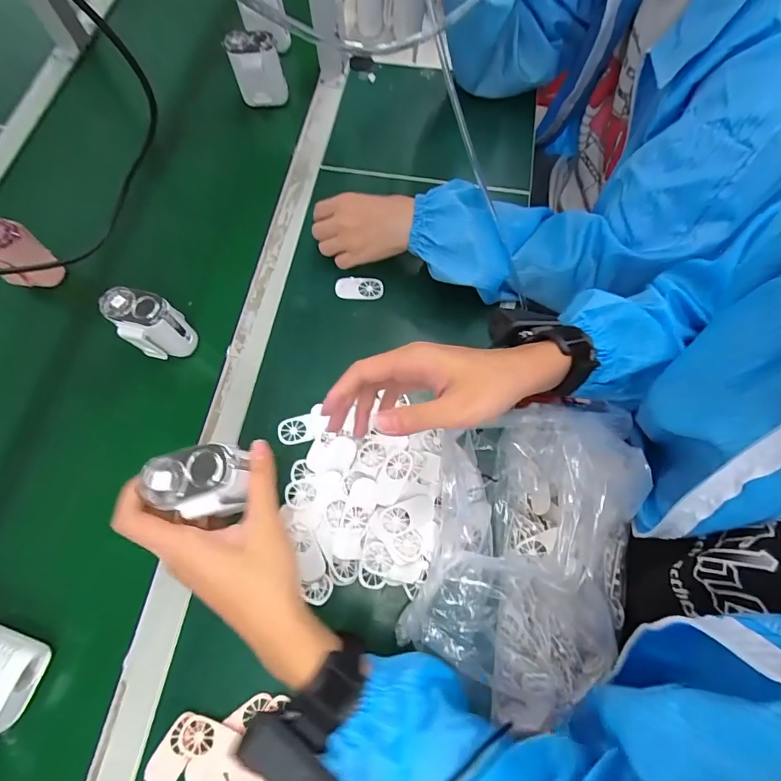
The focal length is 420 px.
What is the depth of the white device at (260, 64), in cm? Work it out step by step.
Edges: (244, 30), (270, 107)
Actual size ≈ 11.8 cm
Size in pixels = √((270 - 244)² + (107 - 30)²) = 81 px
Distance from the camera = focal length × actual size / size in pixels = 420 × 11.8 / 81 = 61.2 cm
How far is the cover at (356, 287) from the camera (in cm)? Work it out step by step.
Edges: (334, 287), (384, 290)
Actual size ≈ 6.2 cm
Size in pixels = √((384 - 334)² + (290 - 287)²) = 50 px
Distance from the camera = focal length × actual size / size in pixels = 420 × 6.2 / 50 = 52.1 cm
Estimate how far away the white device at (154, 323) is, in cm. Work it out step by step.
Edges: (104, 292), (193, 353)
Actual size ≈ 11.9 cm
Size in pixels = √((193 - 104)² + (353 - 292)²) = 108 px
Distance from the camera = focal length × actual size / size in pixels = 420 × 11.9 / 108 = 46.3 cm
